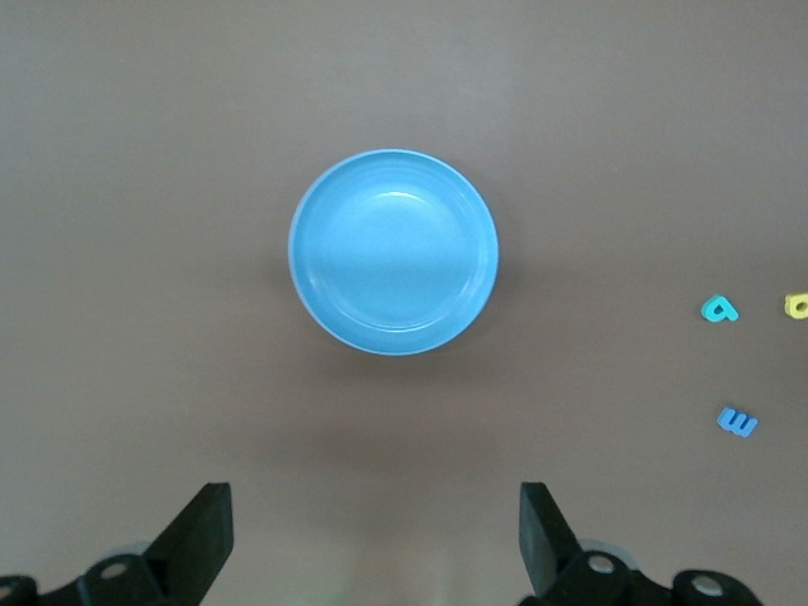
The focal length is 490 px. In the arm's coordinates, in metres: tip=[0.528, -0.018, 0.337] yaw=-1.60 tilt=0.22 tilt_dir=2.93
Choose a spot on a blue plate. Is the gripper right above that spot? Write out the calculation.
Blue plate: at (394, 253)
Going straight down, the gripper lands at: (410, 268)
Error right in the image ≈ -0.015 m
Error up in the image ≈ 0.016 m
Image right, in the arm's axes = (cos(yaw), sin(yaw)) = (cos(-1.60), sin(-1.60)) = (-0.029, -1.000)
Image up, in the arm's axes = (-sin(yaw), cos(yaw)) = (1.000, -0.029)
Move = error right × image right + error up × image up = -0.015 × (-0.029, -1.000) + 0.016 × (1.000, -0.029) = (0.016, 0.015) m
Goal = tip + move = (0.528, -0.018) + (0.016, 0.015) = (0.544, -0.003) m
Distance to move = √(0.016² + 0.015²) = 0.022 m
Lined up (within 0.02 m)? 0.022 ≥ 0.02, so no
